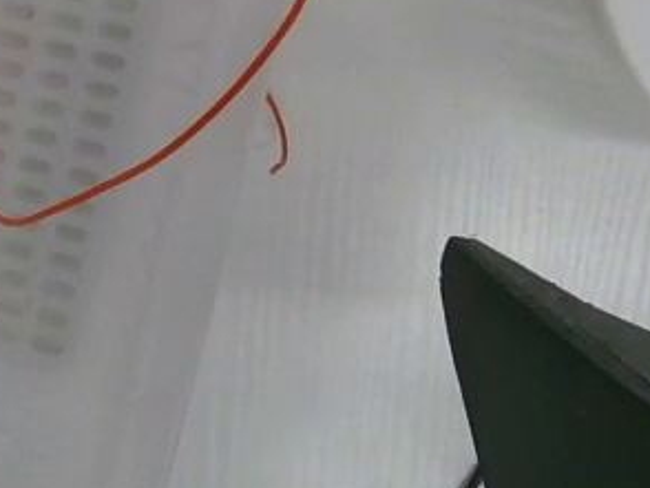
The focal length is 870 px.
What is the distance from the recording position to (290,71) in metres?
0.27

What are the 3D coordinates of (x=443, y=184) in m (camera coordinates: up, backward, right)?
(0.019, -0.280, 0.037)

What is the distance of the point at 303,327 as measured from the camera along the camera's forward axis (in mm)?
286

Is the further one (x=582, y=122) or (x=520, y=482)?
(x=582, y=122)

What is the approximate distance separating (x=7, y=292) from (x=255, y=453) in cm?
9.7

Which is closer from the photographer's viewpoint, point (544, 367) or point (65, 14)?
point (544, 367)

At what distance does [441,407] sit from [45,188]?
0.15 m

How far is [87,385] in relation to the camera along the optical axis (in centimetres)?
28.7

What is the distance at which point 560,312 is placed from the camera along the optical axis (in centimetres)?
11.3

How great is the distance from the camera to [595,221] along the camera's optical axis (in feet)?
0.93

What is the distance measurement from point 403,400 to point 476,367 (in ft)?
0.51

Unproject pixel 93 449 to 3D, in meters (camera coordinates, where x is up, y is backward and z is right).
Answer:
(-0.069, -0.290, -0.077)

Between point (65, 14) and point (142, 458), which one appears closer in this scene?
point (142, 458)

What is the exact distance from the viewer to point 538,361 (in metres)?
0.11

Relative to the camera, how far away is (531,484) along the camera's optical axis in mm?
115

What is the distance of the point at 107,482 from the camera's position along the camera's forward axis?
18.7 cm

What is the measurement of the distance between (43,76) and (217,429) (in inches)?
5.07

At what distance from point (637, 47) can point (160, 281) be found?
0.370ft

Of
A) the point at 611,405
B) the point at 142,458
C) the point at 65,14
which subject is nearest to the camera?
the point at 611,405

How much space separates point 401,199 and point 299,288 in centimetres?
4.3

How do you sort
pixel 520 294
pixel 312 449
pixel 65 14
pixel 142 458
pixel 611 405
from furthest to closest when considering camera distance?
pixel 312 449
pixel 65 14
pixel 142 458
pixel 520 294
pixel 611 405

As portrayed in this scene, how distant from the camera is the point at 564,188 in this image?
281mm

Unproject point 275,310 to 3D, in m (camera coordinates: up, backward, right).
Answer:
(-0.021, -0.285, -0.017)
